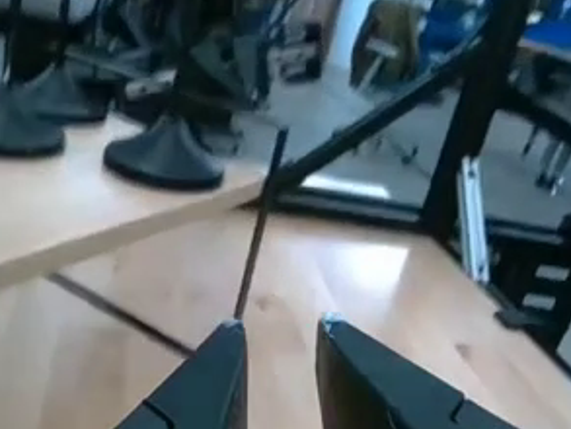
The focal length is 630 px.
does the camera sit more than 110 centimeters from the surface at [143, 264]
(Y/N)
N
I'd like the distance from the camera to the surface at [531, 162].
531.6 centimeters
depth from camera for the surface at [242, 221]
70.7 centimeters
